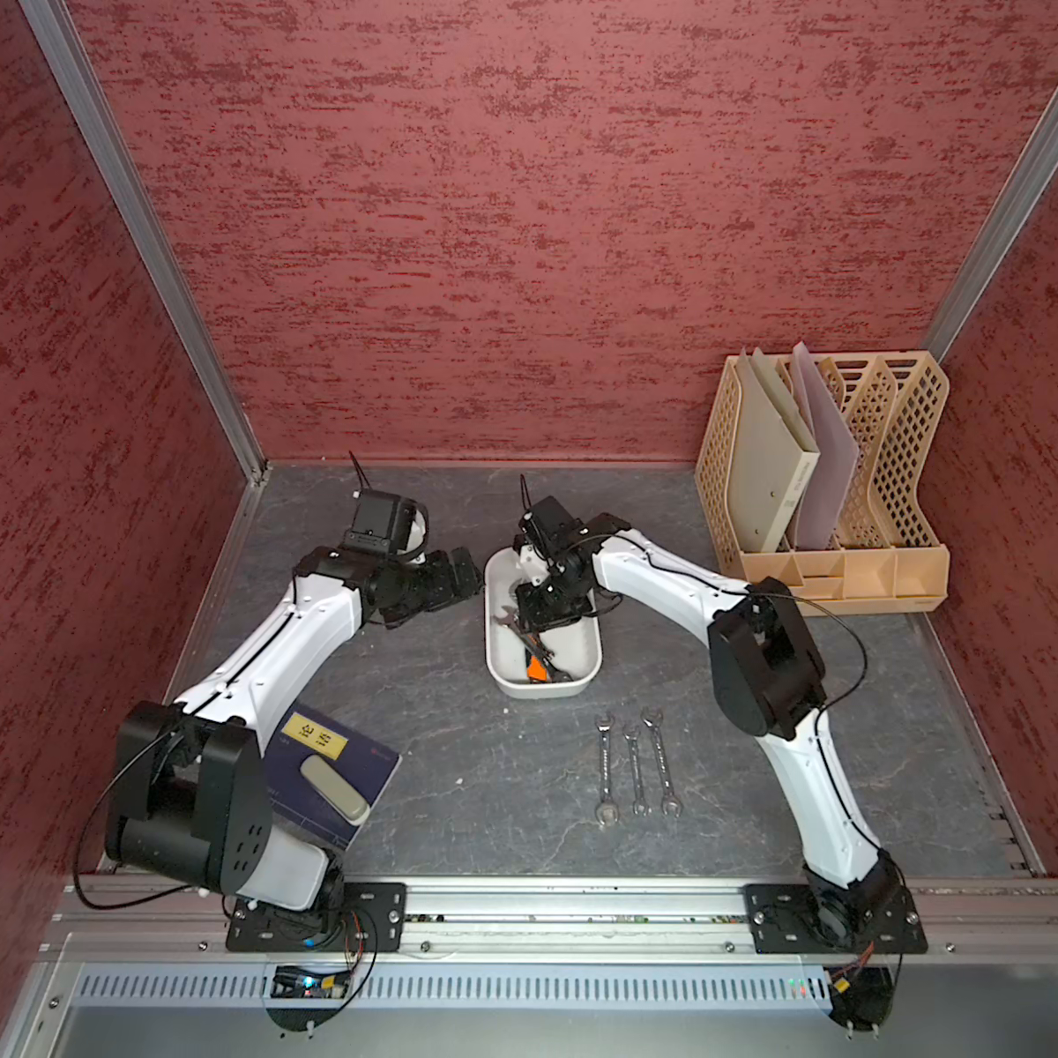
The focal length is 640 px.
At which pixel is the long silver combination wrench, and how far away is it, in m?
(606, 813), 0.831 m
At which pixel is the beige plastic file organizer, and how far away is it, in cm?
(884, 552), 99.7 cm
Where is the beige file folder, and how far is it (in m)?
(774, 467), 0.865 m
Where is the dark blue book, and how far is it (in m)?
(361, 763), 0.866 m
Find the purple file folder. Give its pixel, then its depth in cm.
(819, 515), 100.8 cm
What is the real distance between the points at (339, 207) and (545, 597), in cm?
60.9
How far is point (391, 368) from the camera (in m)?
1.101
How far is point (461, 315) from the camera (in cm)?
101.8
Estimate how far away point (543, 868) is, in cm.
79.1
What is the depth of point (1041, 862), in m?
0.845
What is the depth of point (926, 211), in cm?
89.2
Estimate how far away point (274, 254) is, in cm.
94.2
